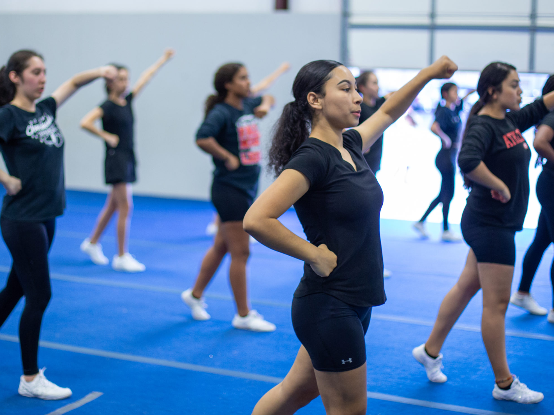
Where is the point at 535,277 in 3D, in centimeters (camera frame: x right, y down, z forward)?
(222, 60, 532)

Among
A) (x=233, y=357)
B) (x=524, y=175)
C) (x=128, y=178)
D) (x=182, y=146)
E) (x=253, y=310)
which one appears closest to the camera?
(x=524, y=175)

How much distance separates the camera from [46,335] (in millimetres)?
3998

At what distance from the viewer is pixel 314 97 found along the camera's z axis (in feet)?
6.41

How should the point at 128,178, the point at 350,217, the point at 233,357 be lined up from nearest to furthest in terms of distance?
the point at 350,217
the point at 233,357
the point at 128,178

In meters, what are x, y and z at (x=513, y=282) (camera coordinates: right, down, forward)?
(2.00, 0.64, 5.27)

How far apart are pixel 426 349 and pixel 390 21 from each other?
6530mm

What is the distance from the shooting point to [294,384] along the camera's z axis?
80.0 inches

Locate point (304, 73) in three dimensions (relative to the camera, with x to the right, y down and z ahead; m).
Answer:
(0.09, -0.42, 1.98)

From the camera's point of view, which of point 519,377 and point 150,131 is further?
point 150,131

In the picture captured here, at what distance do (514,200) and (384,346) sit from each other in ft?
4.21

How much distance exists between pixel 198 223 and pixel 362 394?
6.33 metres

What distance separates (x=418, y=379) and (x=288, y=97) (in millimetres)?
6472

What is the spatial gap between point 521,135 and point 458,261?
303 cm

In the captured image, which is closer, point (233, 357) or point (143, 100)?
point (233, 357)

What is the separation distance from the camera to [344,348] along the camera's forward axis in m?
1.82

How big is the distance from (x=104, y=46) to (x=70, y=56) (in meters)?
0.71

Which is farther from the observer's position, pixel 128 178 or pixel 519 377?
pixel 128 178

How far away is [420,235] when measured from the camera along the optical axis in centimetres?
718

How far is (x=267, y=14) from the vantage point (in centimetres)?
929

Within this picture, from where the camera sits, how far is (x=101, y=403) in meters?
3.04

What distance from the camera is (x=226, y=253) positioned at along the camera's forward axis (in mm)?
4401

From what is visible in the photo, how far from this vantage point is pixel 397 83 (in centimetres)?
907
